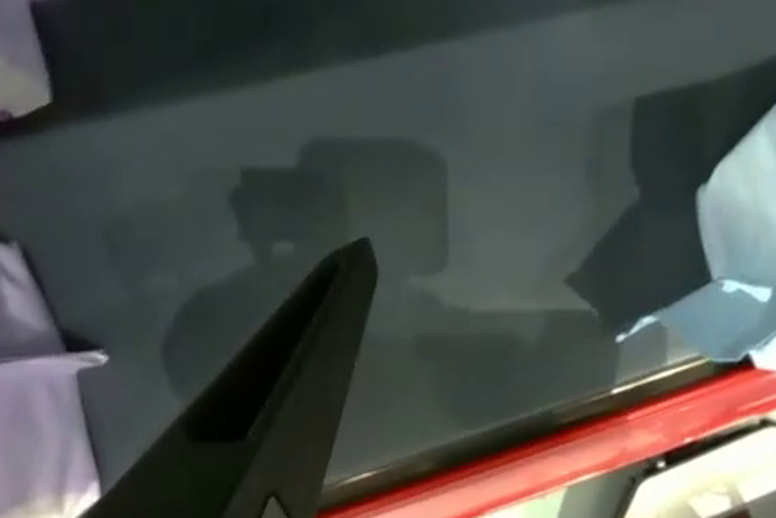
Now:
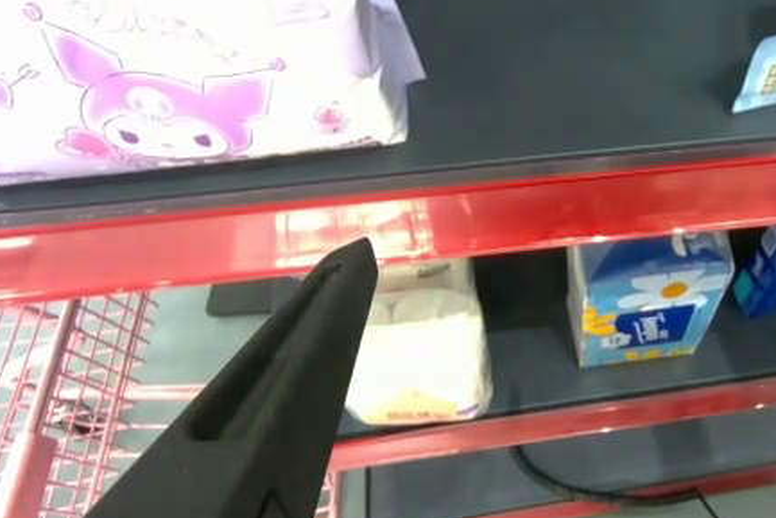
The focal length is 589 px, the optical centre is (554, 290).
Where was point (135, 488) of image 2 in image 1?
on the gripper
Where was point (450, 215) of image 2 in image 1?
out of view
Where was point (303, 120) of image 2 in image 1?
out of view
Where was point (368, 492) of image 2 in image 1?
hidden
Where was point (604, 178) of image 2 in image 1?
[429, 481]
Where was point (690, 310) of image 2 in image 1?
hidden
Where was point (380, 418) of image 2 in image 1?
hidden
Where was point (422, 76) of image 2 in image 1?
[93, 358]
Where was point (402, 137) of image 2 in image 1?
[83, 501]
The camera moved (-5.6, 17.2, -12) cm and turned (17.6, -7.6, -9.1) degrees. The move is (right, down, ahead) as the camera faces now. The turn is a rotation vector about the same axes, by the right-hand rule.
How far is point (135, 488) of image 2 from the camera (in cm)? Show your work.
In image 1: it moves with the camera, so can't triangulate
Estimated depth ≈ 6.7 cm
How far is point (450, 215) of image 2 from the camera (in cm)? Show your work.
In image 1: out of view, so can't triangulate
Estimated depth ≈ 29.5 cm
